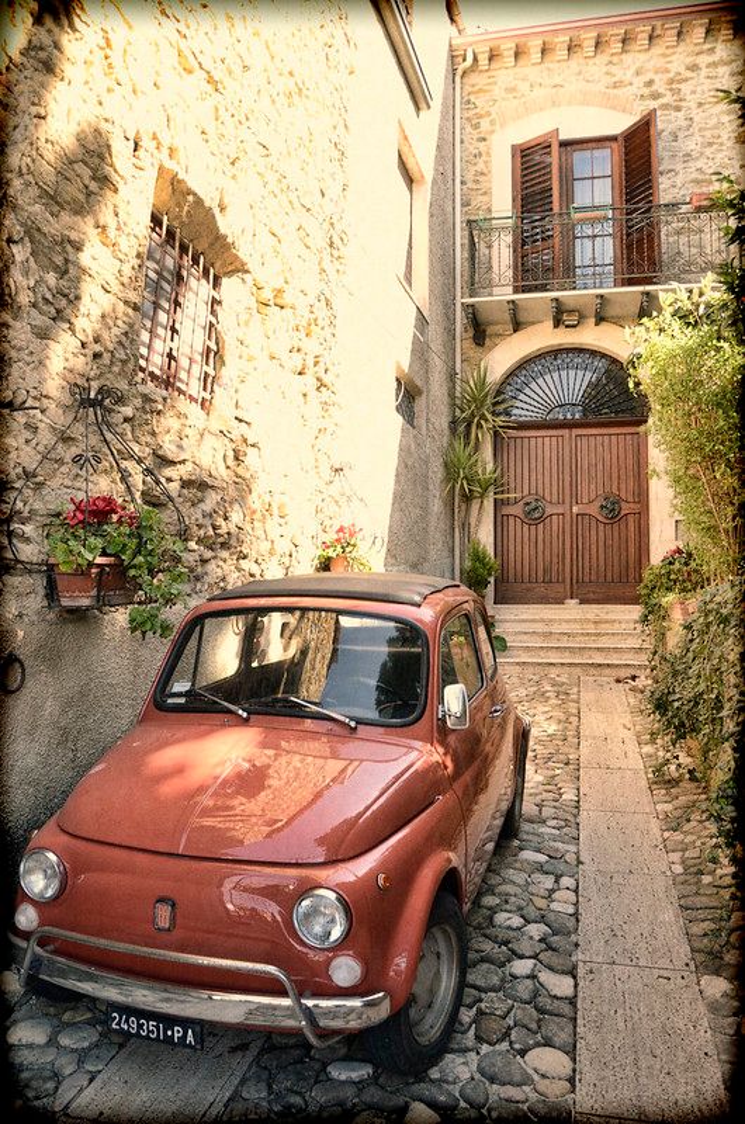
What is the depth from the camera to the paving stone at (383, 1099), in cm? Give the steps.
Opposite edges: (359, 1095), (406, 1107)
Physical size across the view ≈ 14.6 cm
Size in the image = sqrt((406 - 359)^2 + (1107 - 1095)^2) = 49 px
Focal length ≈ 710 px
Depth = focal length * physical size / size in the image = 710 * 14.6 / 49 = 211.6 cm
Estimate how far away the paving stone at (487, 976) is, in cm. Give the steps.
Opposite edges: (467, 978), (503, 978)
Physical size across the view ≈ 14.7 cm
Size in the image = 503 - 467 = 36 px
Depth = focal length * physical size / size in the image = 710 * 14.7 / 36 = 289.9 cm
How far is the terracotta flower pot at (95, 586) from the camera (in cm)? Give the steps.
Opposite edges: (47, 587), (128, 580)
Physical size across the view ≈ 36.5 cm
Size in the image = sqrt((128 - 47)^2 + (587 - 580)^2) = 81 px
Depth = focal length * physical size / size in the image = 710 * 36.5 / 81 = 319.9 cm
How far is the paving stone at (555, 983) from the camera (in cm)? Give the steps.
Opposite edges: (536, 979), (574, 990)
Physical size across the view ≈ 15.4 cm
Size in the image = sqrt((574 - 536)^2 + (990 - 979)^2) = 40 px
Depth = focal length * physical size / size in the image = 710 * 15.4 / 40 = 273.4 cm
